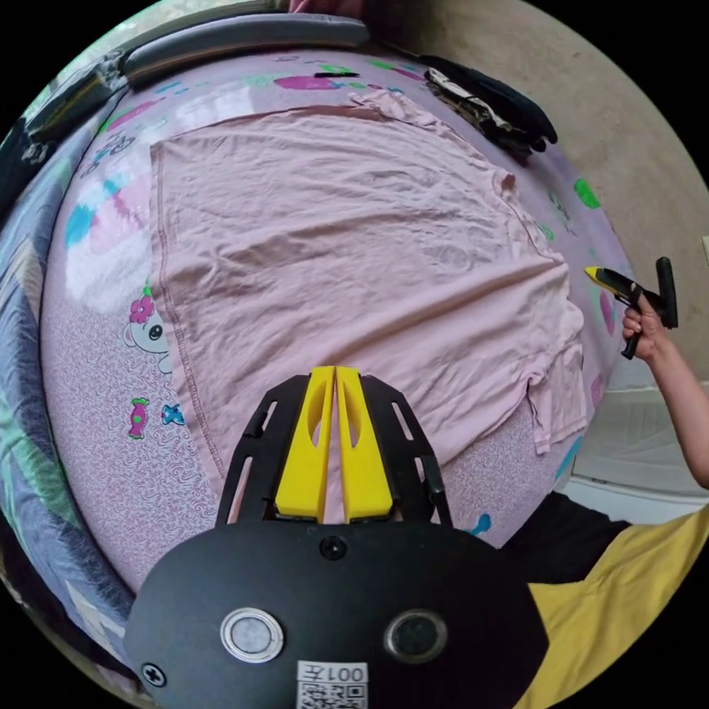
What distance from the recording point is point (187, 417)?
0.563 ft

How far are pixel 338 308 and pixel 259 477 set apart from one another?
0.184 m

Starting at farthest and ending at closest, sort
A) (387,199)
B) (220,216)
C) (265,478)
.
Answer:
(387,199)
(220,216)
(265,478)

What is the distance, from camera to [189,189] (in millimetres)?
209

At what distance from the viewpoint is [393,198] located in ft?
0.884

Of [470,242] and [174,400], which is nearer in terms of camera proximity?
[174,400]

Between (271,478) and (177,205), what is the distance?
334mm

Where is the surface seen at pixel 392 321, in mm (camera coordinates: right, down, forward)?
(39, -35, 236)

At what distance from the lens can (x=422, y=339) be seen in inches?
9.47

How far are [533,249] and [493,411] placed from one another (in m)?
0.329

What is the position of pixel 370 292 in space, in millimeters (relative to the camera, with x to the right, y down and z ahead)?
(17, -66, 236)

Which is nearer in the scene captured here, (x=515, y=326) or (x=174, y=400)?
(x=174, y=400)

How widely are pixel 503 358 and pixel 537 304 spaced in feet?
0.473

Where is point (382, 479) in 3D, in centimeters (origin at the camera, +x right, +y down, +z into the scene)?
(0.9, 4.0, 6.7)

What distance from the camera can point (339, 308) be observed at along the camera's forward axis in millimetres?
225

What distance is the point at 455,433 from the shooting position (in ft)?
0.743

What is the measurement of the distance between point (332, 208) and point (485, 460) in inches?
13.85

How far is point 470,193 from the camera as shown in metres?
0.318

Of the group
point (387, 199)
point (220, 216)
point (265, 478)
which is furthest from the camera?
point (387, 199)

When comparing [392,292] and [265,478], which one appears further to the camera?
[392,292]

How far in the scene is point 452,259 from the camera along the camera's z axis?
0.893 feet

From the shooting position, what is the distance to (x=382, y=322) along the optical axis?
0.233m

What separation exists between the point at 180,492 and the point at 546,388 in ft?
1.576
